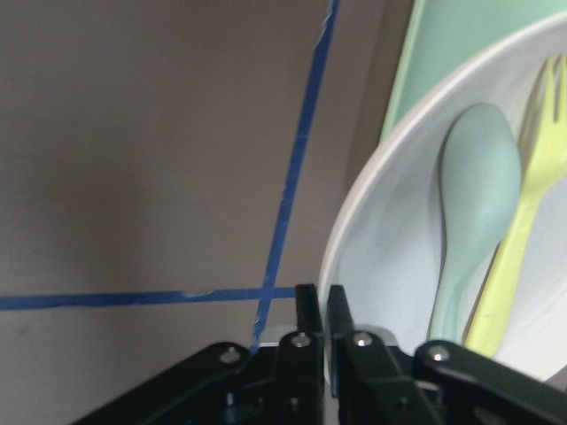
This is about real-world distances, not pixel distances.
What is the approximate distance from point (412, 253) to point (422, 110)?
0.065 m

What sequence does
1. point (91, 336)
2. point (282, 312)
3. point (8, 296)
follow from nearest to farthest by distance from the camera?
point (8, 296) < point (91, 336) < point (282, 312)

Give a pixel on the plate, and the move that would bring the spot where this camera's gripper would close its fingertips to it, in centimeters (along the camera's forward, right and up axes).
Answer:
(389, 229), offset (0.5, 2.8, 3.1)

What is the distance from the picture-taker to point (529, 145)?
0.164m

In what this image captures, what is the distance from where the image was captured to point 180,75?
240 millimetres

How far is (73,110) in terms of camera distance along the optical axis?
22.6 cm

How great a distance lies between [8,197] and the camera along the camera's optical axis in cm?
22.9

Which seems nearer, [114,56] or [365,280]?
[365,280]

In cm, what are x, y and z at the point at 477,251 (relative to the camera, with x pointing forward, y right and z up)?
(17.4, 7.8, -1.7)

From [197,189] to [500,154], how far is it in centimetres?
17.9

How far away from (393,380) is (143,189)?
20.7 cm

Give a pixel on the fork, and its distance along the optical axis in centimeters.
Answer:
(524,222), 18.2 centimeters

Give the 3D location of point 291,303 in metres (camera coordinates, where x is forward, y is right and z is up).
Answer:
(0.331, 0.000, -0.074)

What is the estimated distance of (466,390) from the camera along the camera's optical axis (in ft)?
0.312

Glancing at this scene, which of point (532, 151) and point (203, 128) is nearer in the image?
point (532, 151)

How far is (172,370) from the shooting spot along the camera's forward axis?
0.101 meters

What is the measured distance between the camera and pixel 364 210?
6.01 inches

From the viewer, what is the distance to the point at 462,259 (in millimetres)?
176

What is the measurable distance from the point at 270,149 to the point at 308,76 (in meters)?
0.053
